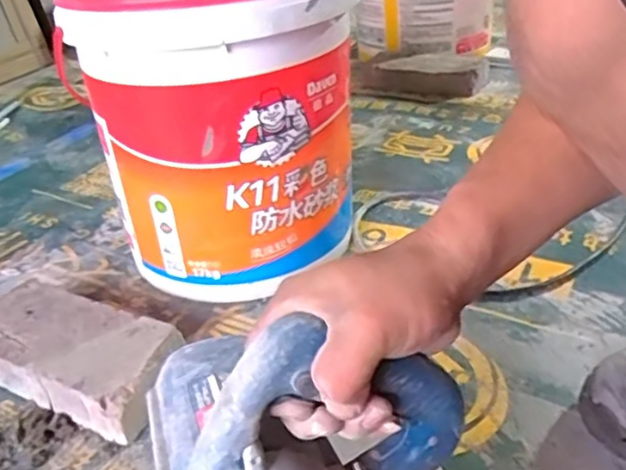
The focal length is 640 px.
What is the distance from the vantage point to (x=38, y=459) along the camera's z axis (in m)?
0.541

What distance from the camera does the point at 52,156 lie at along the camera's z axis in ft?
3.525

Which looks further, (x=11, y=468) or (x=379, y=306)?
(x=11, y=468)

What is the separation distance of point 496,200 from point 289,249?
1.154ft

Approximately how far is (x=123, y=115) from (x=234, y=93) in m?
0.119

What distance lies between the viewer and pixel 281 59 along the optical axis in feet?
1.885

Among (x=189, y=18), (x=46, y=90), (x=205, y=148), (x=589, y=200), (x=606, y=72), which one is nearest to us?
(x=606, y=72)

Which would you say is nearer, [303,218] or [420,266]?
[420,266]

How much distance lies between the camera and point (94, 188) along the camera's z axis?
3.151 feet

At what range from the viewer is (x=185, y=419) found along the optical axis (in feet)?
1.282

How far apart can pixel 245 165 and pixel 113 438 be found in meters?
0.268

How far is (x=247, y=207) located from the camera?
64.4cm

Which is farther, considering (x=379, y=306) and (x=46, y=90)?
(x=46, y=90)

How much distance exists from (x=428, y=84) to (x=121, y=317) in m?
0.776

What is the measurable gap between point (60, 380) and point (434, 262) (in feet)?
1.220

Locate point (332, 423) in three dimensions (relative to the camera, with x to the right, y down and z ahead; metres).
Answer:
(0.008, 0.094, 0.338)

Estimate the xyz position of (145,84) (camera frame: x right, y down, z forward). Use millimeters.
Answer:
(-155, -139, 571)

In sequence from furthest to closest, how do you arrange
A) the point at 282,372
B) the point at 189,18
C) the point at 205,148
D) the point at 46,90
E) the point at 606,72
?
the point at 46,90, the point at 205,148, the point at 189,18, the point at 282,372, the point at 606,72

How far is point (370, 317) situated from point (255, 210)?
354 mm

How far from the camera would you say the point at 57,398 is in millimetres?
562

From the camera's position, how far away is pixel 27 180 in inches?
39.31

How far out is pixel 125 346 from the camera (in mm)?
583

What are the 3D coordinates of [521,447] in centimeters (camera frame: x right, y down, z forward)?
(15.8, 16.1, 53.3)
